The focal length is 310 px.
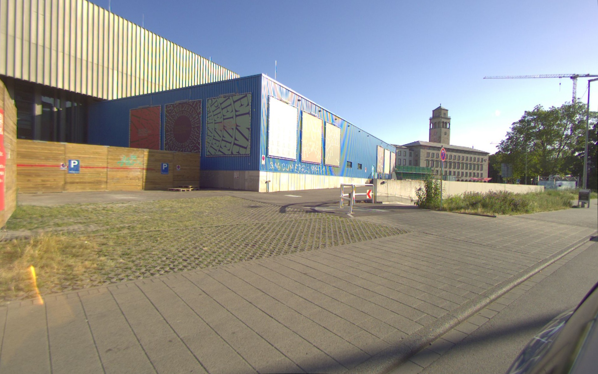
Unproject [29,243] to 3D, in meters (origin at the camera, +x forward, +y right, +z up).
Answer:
(5.17, -4.44, -0.97)

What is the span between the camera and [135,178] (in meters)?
18.8

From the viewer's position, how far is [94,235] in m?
6.02

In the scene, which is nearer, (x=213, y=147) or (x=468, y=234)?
(x=468, y=234)

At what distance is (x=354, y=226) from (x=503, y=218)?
7.03 m

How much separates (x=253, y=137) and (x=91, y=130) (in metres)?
21.0

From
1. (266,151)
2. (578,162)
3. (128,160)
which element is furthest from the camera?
(578,162)

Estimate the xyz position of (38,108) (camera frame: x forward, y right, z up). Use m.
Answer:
(28.69, -23.78, 6.68)

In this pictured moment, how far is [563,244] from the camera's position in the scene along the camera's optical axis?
25.0ft

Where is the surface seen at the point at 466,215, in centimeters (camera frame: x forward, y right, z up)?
(1217, 675, -120)

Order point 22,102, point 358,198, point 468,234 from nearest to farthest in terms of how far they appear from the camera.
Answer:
point 468,234 < point 358,198 < point 22,102

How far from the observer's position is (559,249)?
276 inches

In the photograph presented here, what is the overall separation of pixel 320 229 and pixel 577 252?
5.84 meters

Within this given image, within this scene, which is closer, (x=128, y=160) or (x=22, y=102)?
(x=128, y=160)

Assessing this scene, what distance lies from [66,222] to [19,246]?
2710 millimetres

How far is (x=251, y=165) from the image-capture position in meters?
22.3

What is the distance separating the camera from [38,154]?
15.3 meters

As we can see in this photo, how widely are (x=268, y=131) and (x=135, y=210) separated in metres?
13.9

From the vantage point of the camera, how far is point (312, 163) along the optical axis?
2946 cm

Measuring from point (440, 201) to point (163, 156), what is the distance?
16.7 metres

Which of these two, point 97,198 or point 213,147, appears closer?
point 97,198

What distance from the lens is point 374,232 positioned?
7977 mm

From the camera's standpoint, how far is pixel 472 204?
47.9 ft
